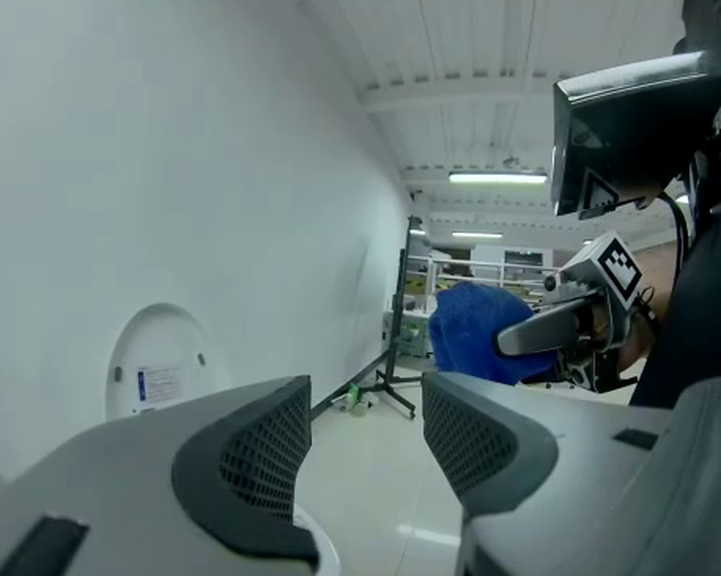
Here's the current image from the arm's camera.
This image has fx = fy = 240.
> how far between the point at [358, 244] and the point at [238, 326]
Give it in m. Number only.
1.56
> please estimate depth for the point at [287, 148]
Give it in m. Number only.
1.27
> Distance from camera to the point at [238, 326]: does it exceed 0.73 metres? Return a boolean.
true
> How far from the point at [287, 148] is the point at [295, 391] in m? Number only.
1.53
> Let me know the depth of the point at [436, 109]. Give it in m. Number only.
2.30
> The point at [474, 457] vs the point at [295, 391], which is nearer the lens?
point at [474, 457]
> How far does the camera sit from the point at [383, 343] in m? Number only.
3.38
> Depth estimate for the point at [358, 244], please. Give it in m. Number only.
2.39
